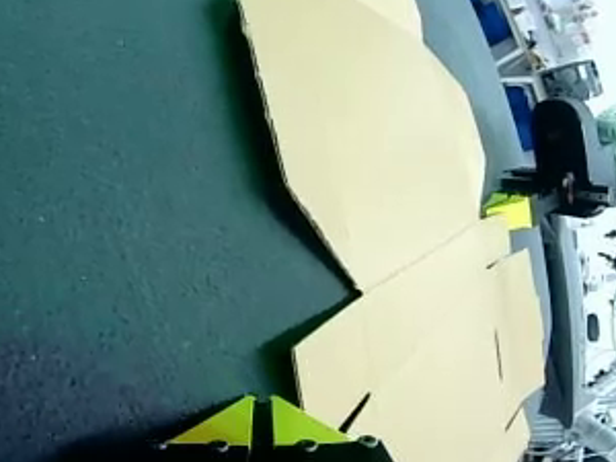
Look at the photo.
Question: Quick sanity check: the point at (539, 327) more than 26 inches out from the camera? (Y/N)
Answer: N

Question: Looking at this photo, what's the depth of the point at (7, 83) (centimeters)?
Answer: around 6.7 centimeters

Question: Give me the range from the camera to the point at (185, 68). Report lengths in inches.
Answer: around 4.2 inches

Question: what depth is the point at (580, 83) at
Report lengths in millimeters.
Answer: around 3429 millimeters

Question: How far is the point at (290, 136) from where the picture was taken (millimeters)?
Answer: around 131 millimeters

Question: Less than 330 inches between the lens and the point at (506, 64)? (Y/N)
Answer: Y

